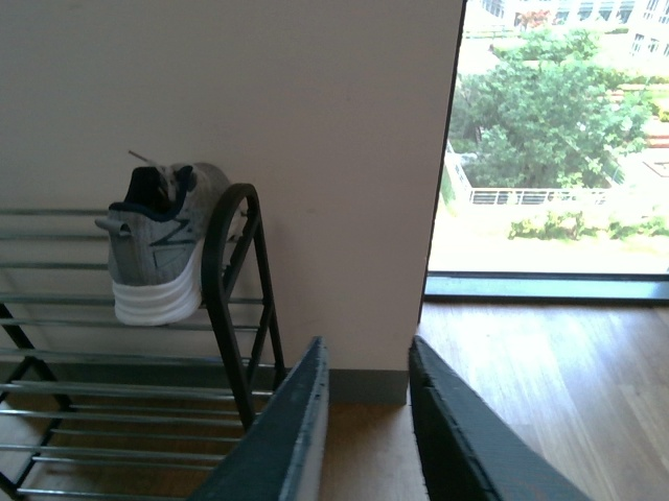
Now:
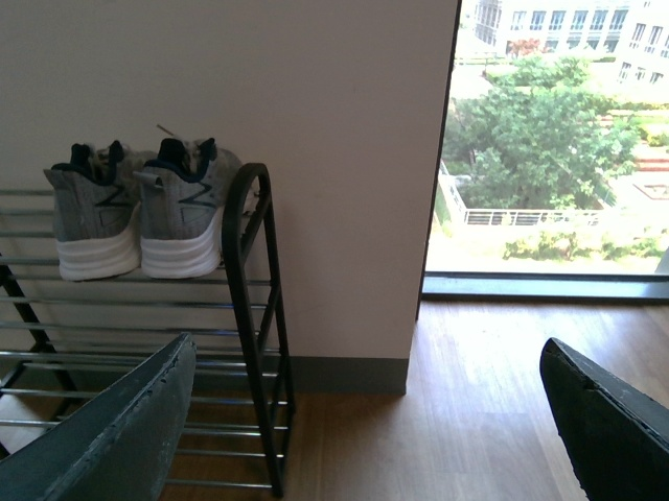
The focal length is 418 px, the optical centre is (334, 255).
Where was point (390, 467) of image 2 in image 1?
[389, 482]
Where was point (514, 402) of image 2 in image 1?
[518, 412]
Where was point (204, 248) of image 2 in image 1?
[182, 291]
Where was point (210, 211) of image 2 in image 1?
[188, 248]
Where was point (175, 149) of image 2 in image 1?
[148, 179]
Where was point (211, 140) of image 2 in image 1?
[189, 167]
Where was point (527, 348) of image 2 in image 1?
[532, 353]
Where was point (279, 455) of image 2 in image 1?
hidden
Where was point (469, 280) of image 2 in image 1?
[473, 279]
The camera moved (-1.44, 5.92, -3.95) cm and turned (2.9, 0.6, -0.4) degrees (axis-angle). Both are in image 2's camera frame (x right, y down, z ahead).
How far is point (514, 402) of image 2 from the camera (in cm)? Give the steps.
In image 1: (518, 412)
Lens distortion: small
Without the rotation = (518, 412) rotated by (-2.9, -0.6, 0.4) degrees = (515, 437)
Shift in y = 437 - 402 = 35 px
Pixels from centre = 437 - 255 = 182 px
Depth = (focal length * move down - pixels from centre * move ahead) / shift = (418 * 5.92 - 182 * (-3.95)) / 35 = (2474.56 - (-718.9)) / 35 = 3193.46 / 35 = 91.2 cm
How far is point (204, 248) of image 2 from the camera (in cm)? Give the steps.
In image 1: (182, 291)
Lens distortion: small
Without the rotation = (182, 291) rotated by (-2.9, -0.6, 0.4) degrees = (176, 312)
Shift in y = 312 - 248 = 64 px
Pixels from centre = 312 - 255 = 57 px
Depth = (focal length * move down - pixels from centre * move ahead) / shift = (418 * 5.92 - 57 * (-3.95)) / 64 = (2474.56 - (-225.15)) / 64 = 2699.71 / 64 = 42.2 cm
